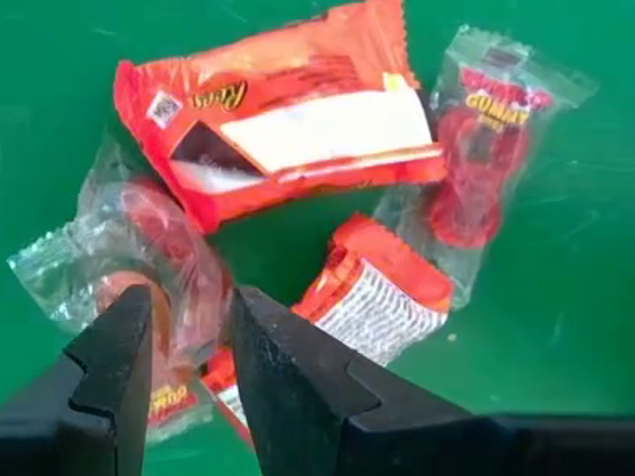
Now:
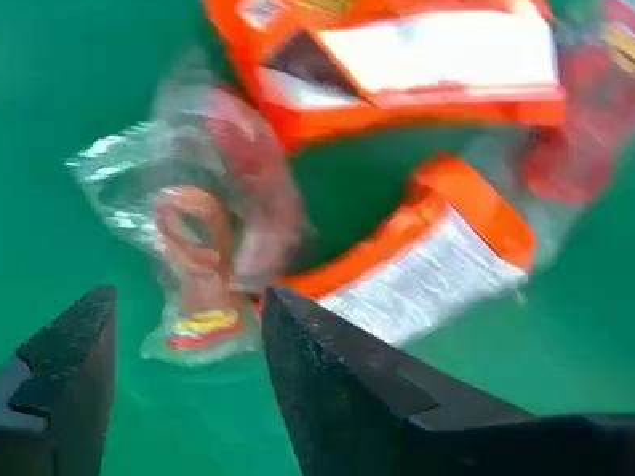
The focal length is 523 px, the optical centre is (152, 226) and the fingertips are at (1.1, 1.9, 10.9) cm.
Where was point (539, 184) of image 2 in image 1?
[442, 233]
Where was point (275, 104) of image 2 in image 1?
[190, 191]
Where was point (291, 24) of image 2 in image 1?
[193, 121]
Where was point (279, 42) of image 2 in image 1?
[184, 137]
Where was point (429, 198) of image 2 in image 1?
[344, 258]
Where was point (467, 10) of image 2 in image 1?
[348, 93]
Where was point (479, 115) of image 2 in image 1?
[371, 180]
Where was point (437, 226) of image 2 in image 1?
[355, 281]
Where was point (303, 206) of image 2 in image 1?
[233, 278]
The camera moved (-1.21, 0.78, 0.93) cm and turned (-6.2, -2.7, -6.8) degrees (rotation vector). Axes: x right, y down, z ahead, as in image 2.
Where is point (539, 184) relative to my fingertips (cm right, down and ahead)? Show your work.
Match in image 1: (442, 233)
Lens distortion: small
Without the rotation = (442, 233) rotated by (6.2, 2.7, 6.8) degrees = (476, 213)
Disparity in x = 476 − 539 = -63 px
Pixels from centre = 476 − 152 = 324 px
Depth = (focal length × move right − pixels from centre × move ahead) / disparity = (523 × (-1.21) − 324 × 0.93) / (-63) = (-632.83 − 301.32) / (-63) = -934.15 / (-63) = 14.8 cm
Right of the camera = (x − centre x) × depth / focal length = (539 − 152) × 14.8 / 523 = 11.0 cm
Down from the camera = (y − centre y) × depth / focal length = (184 − 226) × 14.8 / 523 = -1.2 cm
From the fingertips = (right, down, depth) − fingertips = (11.0, -1.2, 14.8) − (1.1, 1.9, 10.9) = (9.9, -3.1, 3.9) cm
Would closing now pinch that exact spot? no
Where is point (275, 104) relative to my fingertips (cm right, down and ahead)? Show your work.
Match in image 1: (190, 191)
Lens distortion: small
Without the rotation = (190, 191) rotated by (6.2, 2.7, 6.8) degrees = (223, 140)
Disparity in x = 223 − 275 = -52 px
Pixels from centre = 223 − 152 = 71 px
Depth = (focal length × move right − pixels from centre × move ahead) / disparity = (523 × (-1.21) − 71 × 0.93) / (-52) = (-632.83 − 66.03) / (-52) = -698.86 / (-52) = 13.4 cm
Right of the camera = (x − centre x) × depth / focal length = (275 − 152) × 13.4 / 523 = 3.2 cm
Down from the camera = (y − centre y) × depth / focal length = (104 − 226) × 13.4 / 523 = -3.1 cm
From the fingertips = (right, down, depth) − fingertips = (3.2, -3.1, 13.4) − (1.1, 1.9, 10.9) = (2.1, -5.0, 2.5) cm
Would closing now pinch that exact spot? no
